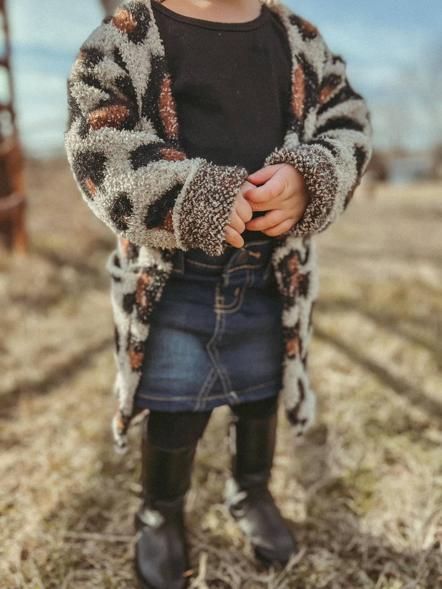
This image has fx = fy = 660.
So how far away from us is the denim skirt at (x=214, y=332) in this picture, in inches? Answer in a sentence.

The camera sees the denim skirt at (x=214, y=332) at a depth of 28.1 inches.

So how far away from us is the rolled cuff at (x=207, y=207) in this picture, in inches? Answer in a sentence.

The camera sees the rolled cuff at (x=207, y=207) at a depth of 23.8 inches.

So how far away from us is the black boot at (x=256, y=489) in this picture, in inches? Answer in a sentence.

The camera sees the black boot at (x=256, y=489) at a depth of 33.3 inches.

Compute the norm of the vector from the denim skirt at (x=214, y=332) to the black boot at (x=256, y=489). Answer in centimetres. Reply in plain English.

Straight-line distance, the denim skirt at (x=214, y=332) to the black boot at (x=256, y=489): 25.4 centimetres.

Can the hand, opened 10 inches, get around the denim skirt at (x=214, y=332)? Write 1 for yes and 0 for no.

1

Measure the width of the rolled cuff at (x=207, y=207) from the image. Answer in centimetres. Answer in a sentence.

From the image, the width of the rolled cuff at (x=207, y=207) is estimated at 4.9 centimetres.

